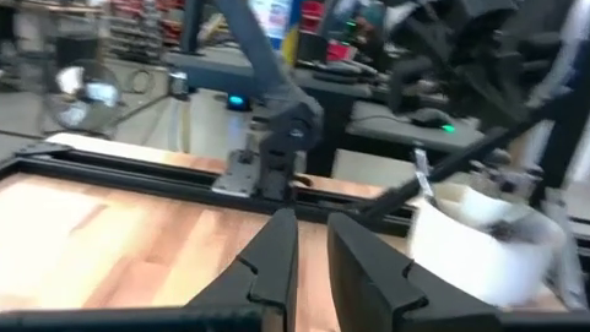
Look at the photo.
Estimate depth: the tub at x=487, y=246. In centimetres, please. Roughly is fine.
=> It's roughly 40 centimetres from the lens.
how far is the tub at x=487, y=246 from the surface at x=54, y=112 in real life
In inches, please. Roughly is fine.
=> I get 126 inches.
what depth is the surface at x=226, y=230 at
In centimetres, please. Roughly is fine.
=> It's 49 centimetres away.
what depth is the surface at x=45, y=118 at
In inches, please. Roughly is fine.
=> Around 118 inches.
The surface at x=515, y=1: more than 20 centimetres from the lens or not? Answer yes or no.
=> yes
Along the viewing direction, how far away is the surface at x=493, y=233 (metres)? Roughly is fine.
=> Maybe 0.40 metres.
